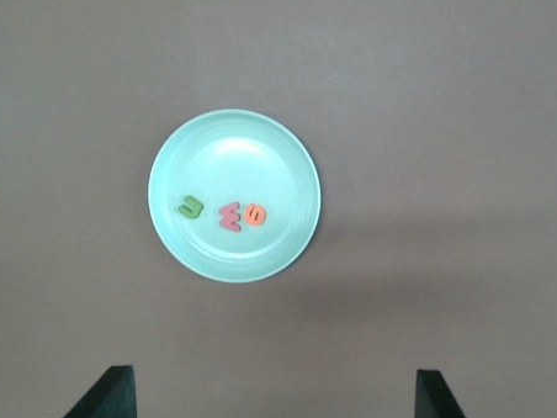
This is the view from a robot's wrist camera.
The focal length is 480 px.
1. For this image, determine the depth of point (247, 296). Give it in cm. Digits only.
59.2
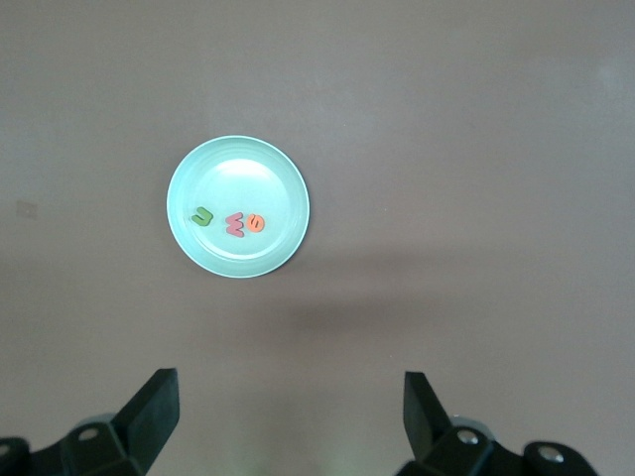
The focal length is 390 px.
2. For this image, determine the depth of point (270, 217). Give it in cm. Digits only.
55.5
